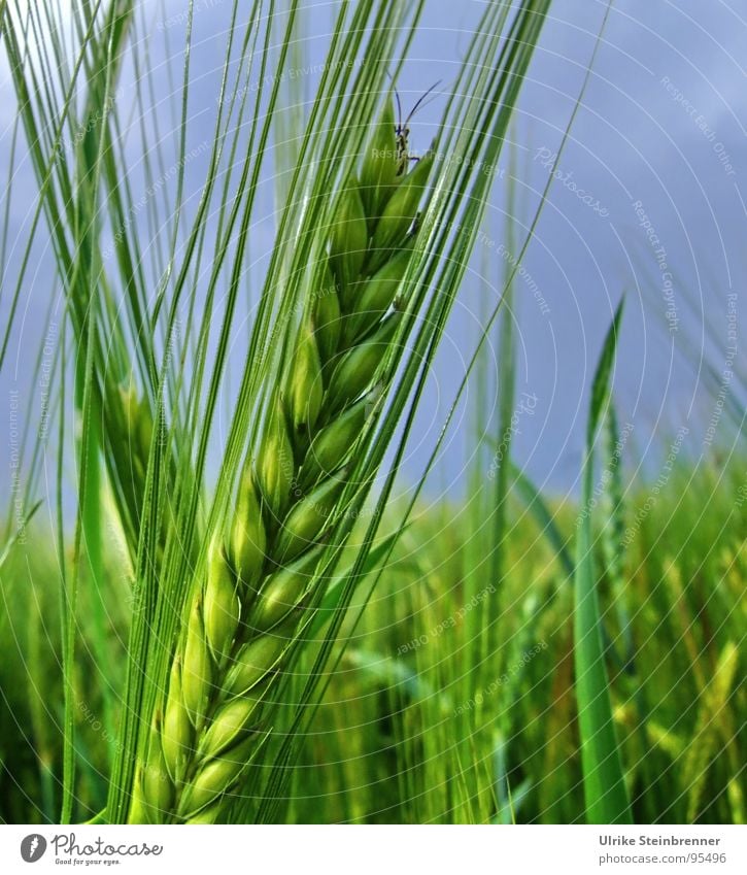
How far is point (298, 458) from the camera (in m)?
0.152
